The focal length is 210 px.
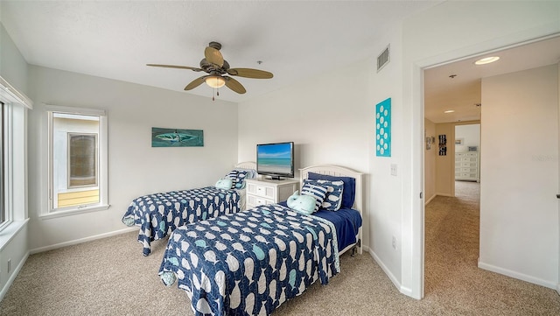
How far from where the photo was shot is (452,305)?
1.80 metres

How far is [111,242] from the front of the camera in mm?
3115

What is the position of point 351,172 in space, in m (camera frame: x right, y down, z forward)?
(0.97, 0.20, 2.80)

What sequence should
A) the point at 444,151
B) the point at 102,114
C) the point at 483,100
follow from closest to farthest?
the point at 483,100
the point at 102,114
the point at 444,151

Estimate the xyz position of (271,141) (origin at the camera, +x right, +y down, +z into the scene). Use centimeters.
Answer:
(-17, -34, 421)

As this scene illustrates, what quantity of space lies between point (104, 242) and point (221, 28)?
3.48m

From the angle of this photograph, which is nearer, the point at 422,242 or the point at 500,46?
the point at 500,46

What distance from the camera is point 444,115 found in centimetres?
493

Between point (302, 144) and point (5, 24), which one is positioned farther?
point (302, 144)

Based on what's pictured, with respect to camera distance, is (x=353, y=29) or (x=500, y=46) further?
(x=353, y=29)

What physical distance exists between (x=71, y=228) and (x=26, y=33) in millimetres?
2562

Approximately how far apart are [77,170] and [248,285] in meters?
3.53

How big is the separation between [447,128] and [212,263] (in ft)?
23.8

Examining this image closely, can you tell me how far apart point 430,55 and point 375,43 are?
2.45 ft

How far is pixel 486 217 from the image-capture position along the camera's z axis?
7.62 feet

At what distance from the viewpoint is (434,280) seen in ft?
7.00

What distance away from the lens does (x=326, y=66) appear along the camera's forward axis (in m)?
2.96

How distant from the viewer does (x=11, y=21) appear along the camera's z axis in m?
1.89

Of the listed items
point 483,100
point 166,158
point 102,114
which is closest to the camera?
point 483,100

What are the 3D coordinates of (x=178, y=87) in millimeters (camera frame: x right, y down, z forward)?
(-1907, -1310, 3840)

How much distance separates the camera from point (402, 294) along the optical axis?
193 centimetres

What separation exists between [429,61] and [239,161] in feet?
13.3

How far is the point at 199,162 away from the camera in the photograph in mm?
4387
